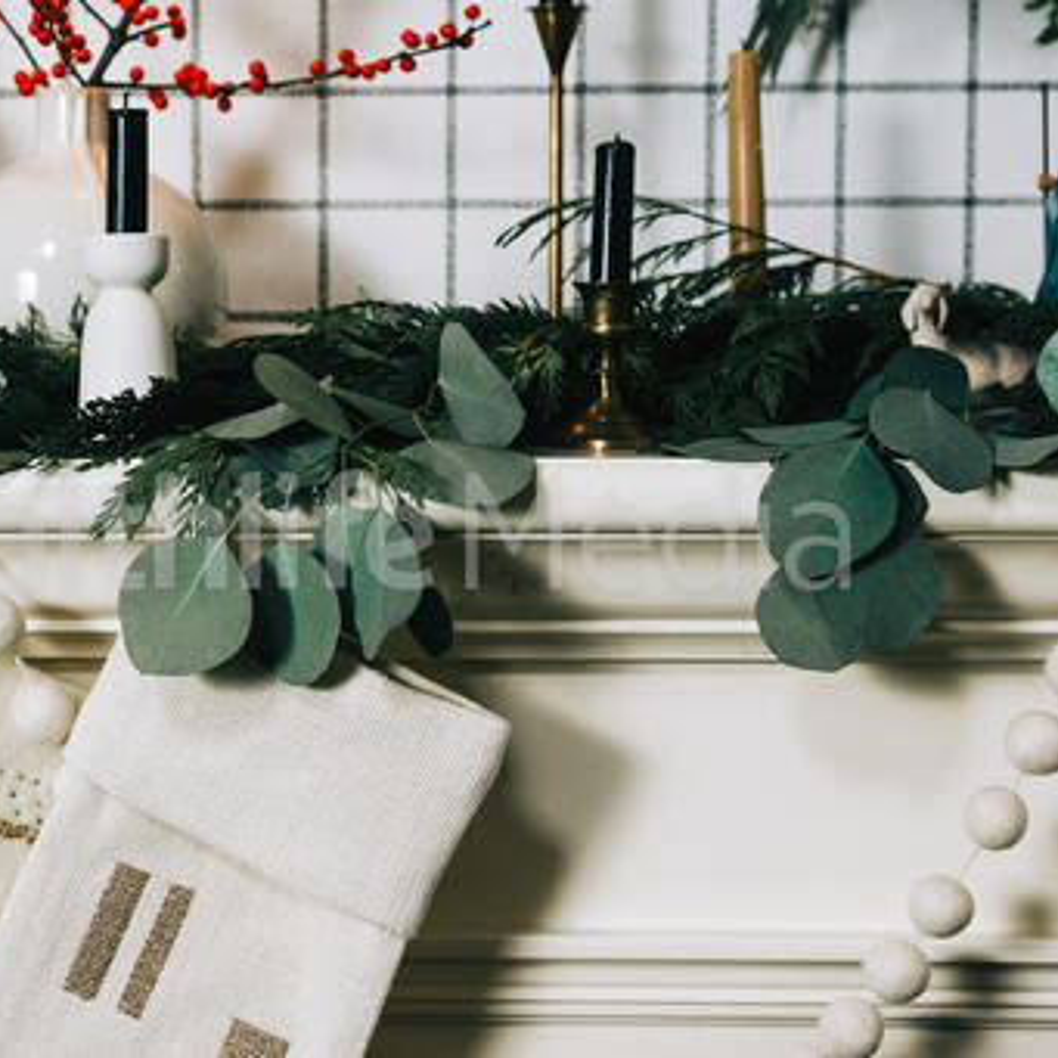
What length does the gold candlestick holder at column 609, row 389 have?
~8.4 centimeters

Compute the depth of the ceramic bud vase at column 57, row 228 in camera coordinates.
~122.3 centimeters

Work out how far the gold candlestick holder at column 609, row 389 is from the stocking cuff at column 299, row 777.
~25.3 centimeters

Let me know the length of the white candle holder at column 125, row 318.
~7.8 centimeters

The stocking cuff at column 299, row 777 length?
~18.9 centimeters

